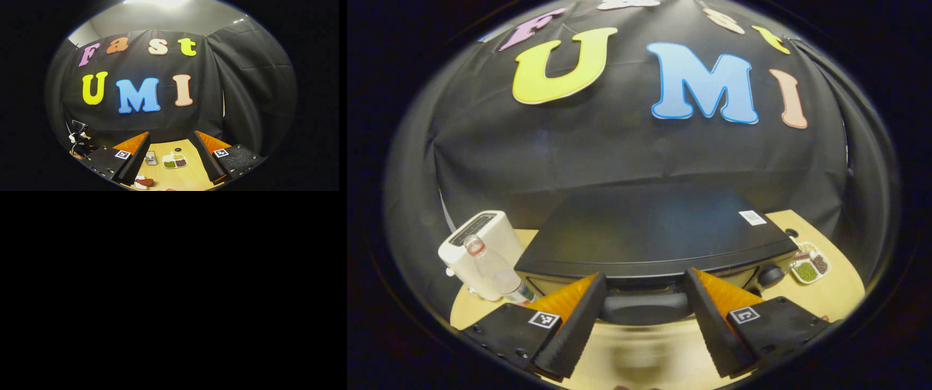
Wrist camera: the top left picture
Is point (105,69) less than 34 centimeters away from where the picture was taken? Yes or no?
no
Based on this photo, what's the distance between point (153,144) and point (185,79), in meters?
approximately 0.695 meters
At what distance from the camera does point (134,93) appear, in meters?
approximately 0.604 meters
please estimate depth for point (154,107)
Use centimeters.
approximately 64.4 centimeters
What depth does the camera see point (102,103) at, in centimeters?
approximately 52.7 centimeters
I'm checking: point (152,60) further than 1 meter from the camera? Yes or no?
no
